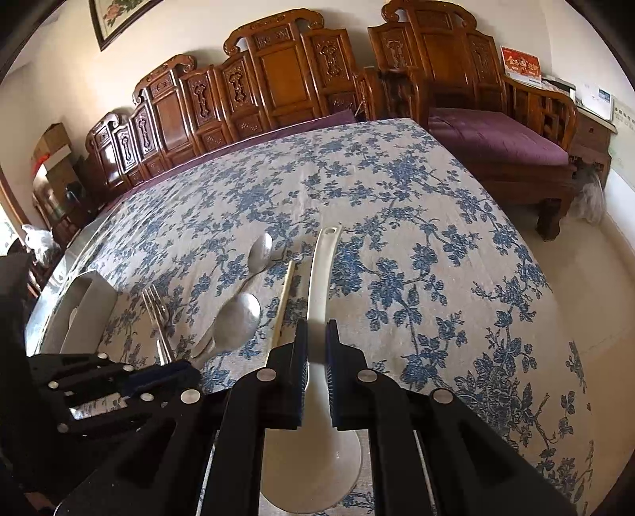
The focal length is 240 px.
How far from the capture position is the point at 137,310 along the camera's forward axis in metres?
0.251

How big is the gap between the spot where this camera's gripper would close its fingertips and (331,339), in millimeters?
26

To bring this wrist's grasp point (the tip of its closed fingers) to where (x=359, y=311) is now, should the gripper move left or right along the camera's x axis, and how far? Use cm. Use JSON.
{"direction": "right", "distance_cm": 3.3}

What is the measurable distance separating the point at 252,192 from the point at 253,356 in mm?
272

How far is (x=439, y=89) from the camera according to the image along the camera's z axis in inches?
32.72

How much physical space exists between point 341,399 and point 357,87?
1200mm

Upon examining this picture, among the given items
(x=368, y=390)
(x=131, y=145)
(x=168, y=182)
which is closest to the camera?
(x=368, y=390)

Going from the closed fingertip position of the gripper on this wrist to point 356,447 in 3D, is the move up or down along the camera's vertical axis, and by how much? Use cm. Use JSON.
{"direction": "down", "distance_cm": 7.7}

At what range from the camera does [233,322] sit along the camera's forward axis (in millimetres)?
206

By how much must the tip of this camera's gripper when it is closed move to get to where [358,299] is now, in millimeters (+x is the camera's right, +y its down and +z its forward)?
(33, -11, 65)

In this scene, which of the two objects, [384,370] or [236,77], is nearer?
[384,370]

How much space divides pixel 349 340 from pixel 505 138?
32.56 inches

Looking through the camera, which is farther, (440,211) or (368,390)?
(440,211)

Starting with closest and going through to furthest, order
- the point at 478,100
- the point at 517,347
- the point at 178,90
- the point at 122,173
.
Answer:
the point at 517,347 → the point at 478,100 → the point at 178,90 → the point at 122,173

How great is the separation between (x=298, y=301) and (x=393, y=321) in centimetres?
8.0

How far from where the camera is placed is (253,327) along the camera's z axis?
199mm

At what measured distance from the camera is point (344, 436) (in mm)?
127

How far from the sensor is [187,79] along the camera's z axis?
90.6 centimetres

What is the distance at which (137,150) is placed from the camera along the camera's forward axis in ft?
3.801

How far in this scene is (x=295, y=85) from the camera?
3.065 ft

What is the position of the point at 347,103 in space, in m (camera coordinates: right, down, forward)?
(0.150, -0.782, 0.963)

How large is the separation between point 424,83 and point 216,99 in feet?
3.434

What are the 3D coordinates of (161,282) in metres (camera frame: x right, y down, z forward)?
(-0.202, 0.019, 0.275)

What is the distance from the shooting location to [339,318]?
0.611 ft

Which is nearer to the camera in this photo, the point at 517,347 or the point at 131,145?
the point at 517,347

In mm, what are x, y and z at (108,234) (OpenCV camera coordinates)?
(-580, -93, 493)

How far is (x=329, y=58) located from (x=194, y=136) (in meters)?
0.831
